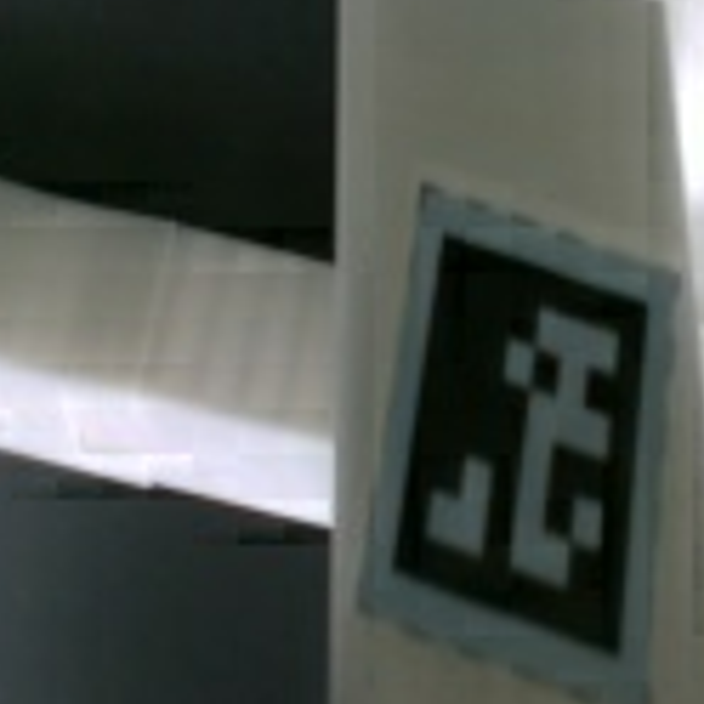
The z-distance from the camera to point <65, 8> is 206 mm.
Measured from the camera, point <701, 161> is 172 mm away.
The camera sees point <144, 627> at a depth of 329 mm.
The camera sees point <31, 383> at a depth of 215 mm.
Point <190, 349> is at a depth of 220 mm.
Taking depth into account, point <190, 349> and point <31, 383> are 34 mm apart.
